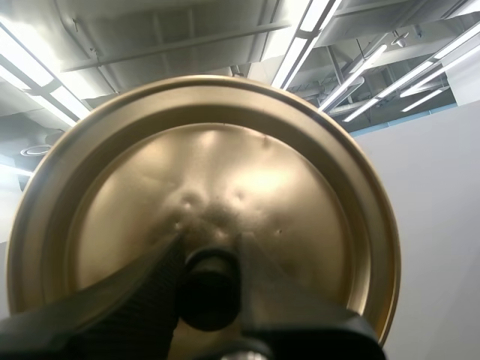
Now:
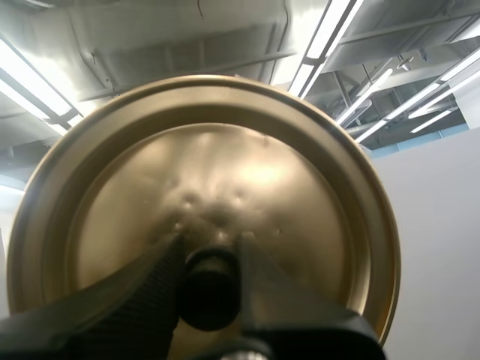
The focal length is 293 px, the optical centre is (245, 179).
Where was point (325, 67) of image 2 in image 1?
[319, 41]
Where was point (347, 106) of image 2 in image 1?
[340, 83]
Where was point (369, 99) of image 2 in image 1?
[362, 76]
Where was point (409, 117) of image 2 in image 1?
[400, 96]
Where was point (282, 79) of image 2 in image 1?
[274, 52]
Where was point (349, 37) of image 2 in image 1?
[344, 9]
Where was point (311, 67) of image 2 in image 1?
[304, 40]
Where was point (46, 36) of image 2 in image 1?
out of view
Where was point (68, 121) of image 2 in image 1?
[51, 93]
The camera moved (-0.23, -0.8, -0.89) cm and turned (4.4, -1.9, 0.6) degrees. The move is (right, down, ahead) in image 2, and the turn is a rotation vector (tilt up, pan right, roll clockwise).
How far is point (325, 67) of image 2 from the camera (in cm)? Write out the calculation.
Same point in image 1: (319, 41)
Lens distortion: small
Corrected for the turn = (319, 41) rotated by (-4.4, 1.9, -0.6) degrees = (326, 66)
Shift in x = 326 − 325 = 1 px, too small to triangulate
Depth by eye ≈ 261.8 cm
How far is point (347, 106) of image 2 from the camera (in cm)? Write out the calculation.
Same point in image 1: (340, 83)
Lens distortion: small
Corrected for the turn = (340, 83) rotated by (-4.4, 1.9, -0.6) degrees = (348, 105)
Shift in x = 348 − 347 = 1 px, too small to triangulate
Depth by eye ≈ 424.3 cm
